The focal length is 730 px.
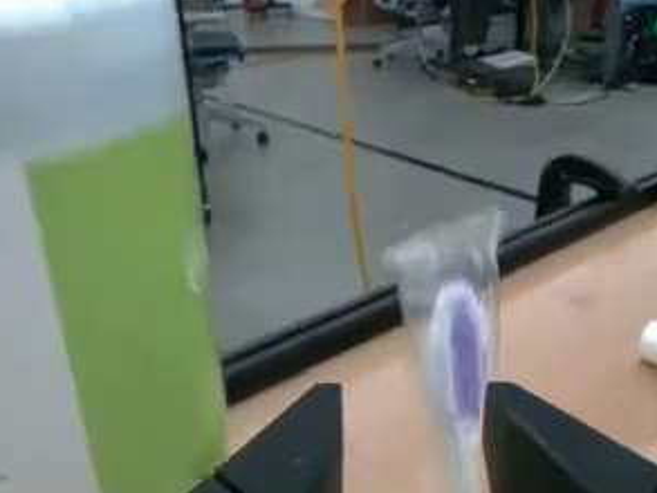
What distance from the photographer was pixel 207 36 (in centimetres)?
356.8

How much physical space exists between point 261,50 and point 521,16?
1971 millimetres

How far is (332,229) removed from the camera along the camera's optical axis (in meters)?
2.835

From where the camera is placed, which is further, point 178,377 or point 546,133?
point 546,133

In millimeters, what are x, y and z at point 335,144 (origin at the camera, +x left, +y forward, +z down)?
(-36, 3861, -533)

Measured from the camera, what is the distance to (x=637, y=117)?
395.0 centimetres

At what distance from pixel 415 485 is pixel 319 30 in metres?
6.133

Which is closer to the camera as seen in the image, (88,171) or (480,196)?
(88,171)

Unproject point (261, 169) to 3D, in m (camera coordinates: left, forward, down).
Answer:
(0.323, 3.526, -0.368)

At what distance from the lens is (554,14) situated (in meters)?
4.770

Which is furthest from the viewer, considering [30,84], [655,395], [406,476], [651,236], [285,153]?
[285,153]

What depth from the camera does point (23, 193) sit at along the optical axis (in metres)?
0.159

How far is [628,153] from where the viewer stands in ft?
11.159

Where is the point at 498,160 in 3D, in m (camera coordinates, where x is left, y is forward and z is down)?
(-0.813, 3.474, -0.408)

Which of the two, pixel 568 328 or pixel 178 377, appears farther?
pixel 568 328

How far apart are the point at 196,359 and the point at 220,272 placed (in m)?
2.354

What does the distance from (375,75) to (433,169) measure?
6.699 feet

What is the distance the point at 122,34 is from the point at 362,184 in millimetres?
3120

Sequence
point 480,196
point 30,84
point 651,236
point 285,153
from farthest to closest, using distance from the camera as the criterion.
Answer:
point 285,153, point 480,196, point 651,236, point 30,84

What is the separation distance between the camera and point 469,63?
4.753m

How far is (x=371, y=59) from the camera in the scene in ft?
18.580

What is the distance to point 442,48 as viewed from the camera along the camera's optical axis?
5.299m

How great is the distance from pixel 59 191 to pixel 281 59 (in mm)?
5646
